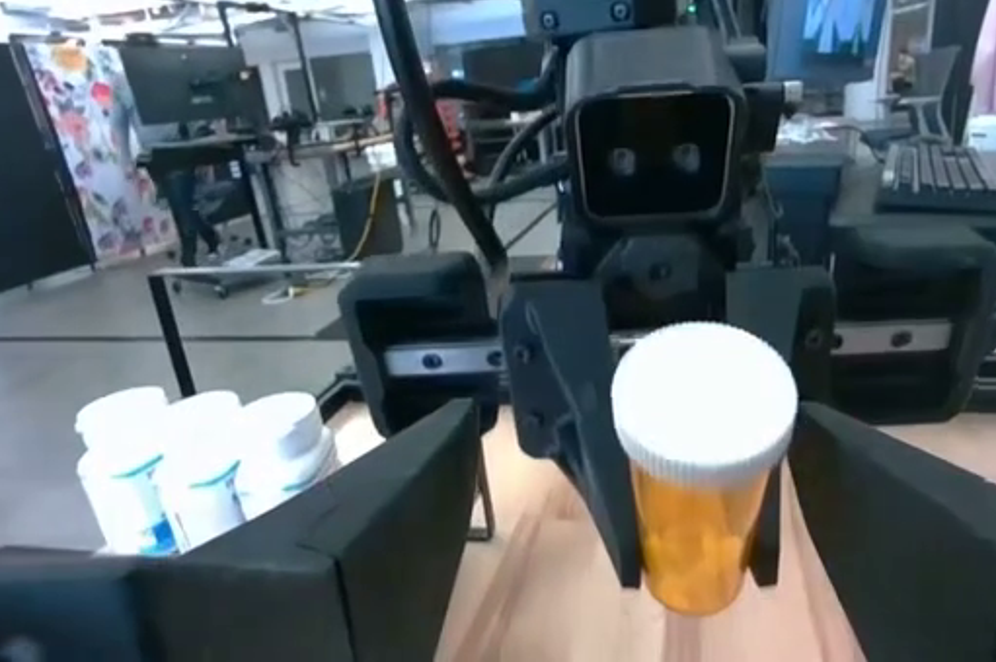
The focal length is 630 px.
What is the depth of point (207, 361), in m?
2.94
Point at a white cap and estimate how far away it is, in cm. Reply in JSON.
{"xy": [704, 392], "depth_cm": 9.3}
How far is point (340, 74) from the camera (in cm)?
418.5
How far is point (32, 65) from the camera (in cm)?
372.5
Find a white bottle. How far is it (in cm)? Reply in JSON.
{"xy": [289, 458], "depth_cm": 30.1}
